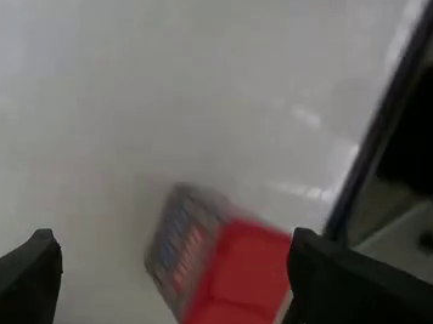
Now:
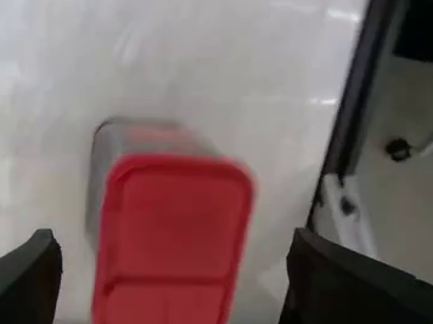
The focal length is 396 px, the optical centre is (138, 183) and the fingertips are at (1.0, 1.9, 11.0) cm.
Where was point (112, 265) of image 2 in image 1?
[210, 287]
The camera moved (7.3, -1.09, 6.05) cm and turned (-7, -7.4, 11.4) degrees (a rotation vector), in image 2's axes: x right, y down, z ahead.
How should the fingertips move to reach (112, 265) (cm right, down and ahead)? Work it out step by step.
Same point in image 1: (210, 287)
Lens distortion: small
Without the rotation = (210, 287) rotated by (7, 7.4, -11.4) degrees = (277, 218)
Parallax in x = 277 - 112 = 165 px
Pixels from centre = 277 - 138 = 139 px
Depth = (focal length * move right - pixels from centre * move ahead) / parallax = (396 * 7.3 - 139 * 6.05) / 165 = (2890.8 - 840.95) / 165 = 2049.85 / 165 = 12.4 cm
Right of the camera = (x - centre x) * depth / focal length = (112 - 138) * 12.4 / 396 = -0.8 cm
Down from the camera = (y - centre y) * depth / focal length = (265 - 183) * 12.4 / 396 = 2.6 cm
From the fingertips = (right, down, depth) - fingertips = (-0.8, 2.6, 12.4) - (1.0, 1.9, 11.0) = (-1.8, 0.7, 1.4) cm
Is that point where the fingertips would close? maybe
